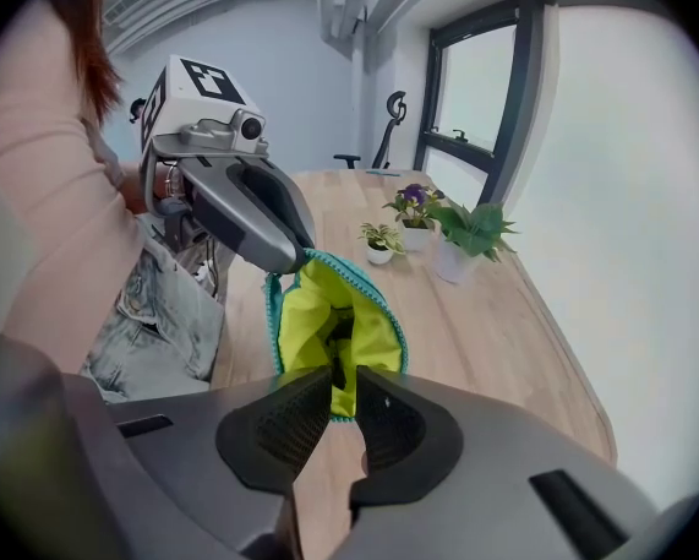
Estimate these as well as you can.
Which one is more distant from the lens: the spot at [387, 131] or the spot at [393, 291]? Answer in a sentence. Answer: Between the spot at [387, 131] and the spot at [393, 291], the more distant from the lens is the spot at [387, 131].
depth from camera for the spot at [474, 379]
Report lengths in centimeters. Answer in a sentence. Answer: The picture puts the spot at [474, 379] at a depth of 23.8 centimetres.
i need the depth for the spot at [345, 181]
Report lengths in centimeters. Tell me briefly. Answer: The depth of the spot at [345, 181] is 79.5 centimetres.
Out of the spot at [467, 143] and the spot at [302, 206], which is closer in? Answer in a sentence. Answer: Of the spot at [467, 143] and the spot at [302, 206], the lower depth value goes to the spot at [302, 206].
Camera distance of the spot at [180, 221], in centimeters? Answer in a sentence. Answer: Relative to the camera, the spot at [180, 221] sits at a depth of 11.8 centimetres.
